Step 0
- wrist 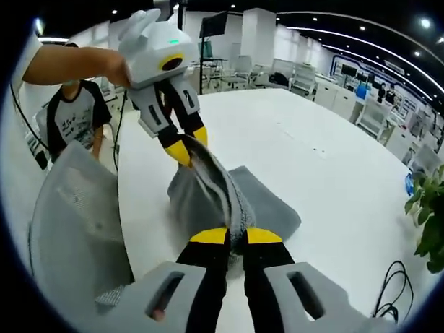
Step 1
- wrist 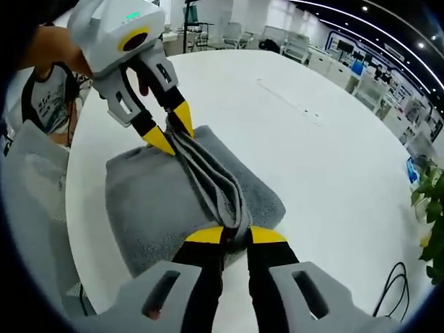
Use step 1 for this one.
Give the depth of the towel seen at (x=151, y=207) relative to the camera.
14.4 cm
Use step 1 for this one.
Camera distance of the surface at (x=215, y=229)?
10.5 cm
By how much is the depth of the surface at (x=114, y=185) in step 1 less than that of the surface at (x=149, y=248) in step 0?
7.4 cm
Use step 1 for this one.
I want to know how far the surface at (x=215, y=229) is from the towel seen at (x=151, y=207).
7.9 cm
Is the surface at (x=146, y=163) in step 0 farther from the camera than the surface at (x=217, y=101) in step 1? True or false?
True
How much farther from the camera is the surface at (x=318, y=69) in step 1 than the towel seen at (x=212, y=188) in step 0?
161.9 cm
